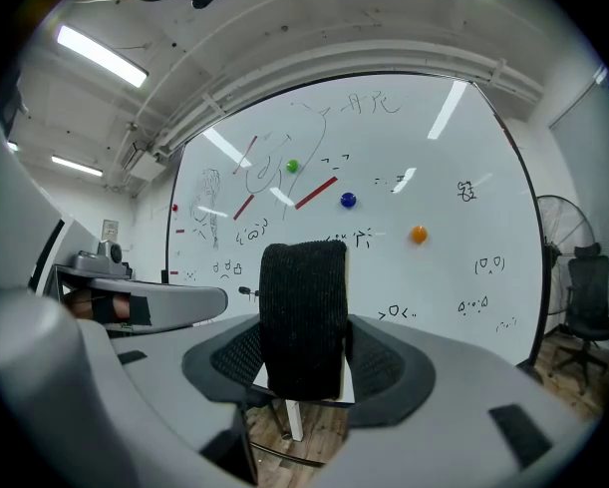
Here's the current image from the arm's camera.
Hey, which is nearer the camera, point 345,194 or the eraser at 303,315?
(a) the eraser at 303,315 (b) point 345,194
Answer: a
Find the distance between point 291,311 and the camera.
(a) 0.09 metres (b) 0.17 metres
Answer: a
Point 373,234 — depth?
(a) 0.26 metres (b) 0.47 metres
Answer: a
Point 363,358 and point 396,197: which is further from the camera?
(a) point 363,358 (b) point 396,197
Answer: b
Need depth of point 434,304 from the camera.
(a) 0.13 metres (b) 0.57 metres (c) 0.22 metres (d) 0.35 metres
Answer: c
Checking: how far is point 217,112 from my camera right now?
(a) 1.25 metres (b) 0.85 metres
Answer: a
